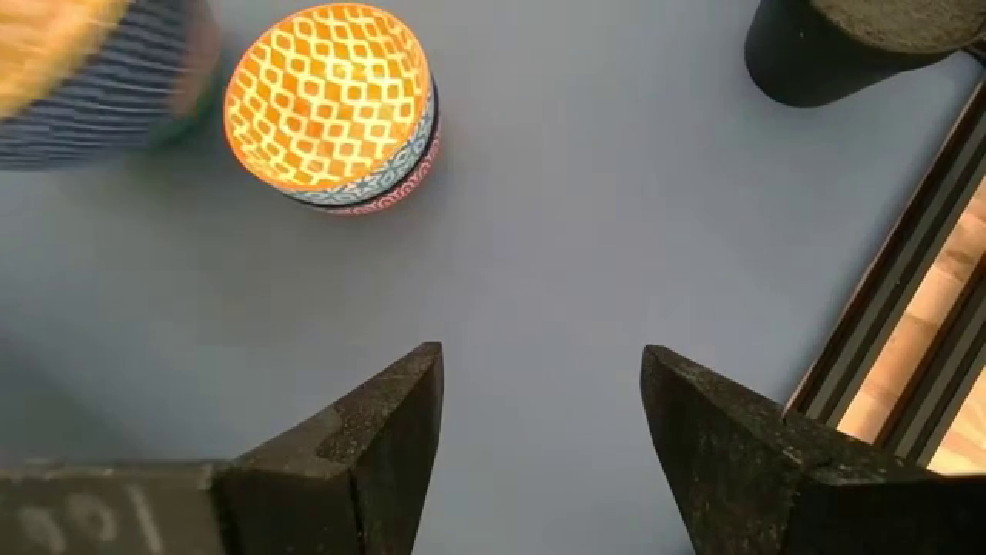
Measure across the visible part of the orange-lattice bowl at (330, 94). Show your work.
Actual size ~ 11.4 cm
Edges: (262, 178), (409, 31)
Size in the image = sqrt((409 - 262)**2 + (178 - 31)**2) = 208 px
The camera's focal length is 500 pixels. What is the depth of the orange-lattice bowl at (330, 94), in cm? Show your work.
Distance from the camera = focal length * actual size / size in the image = 500 * 11.4 / 208 = 27.4 cm
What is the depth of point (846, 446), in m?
0.06
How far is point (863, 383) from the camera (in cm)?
32.0
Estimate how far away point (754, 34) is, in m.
0.33
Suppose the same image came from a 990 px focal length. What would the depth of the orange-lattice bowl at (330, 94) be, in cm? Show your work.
Distance from the camera = focal length * actual size / size in the image = 990 * 11.4 / 208 = 54.3 cm
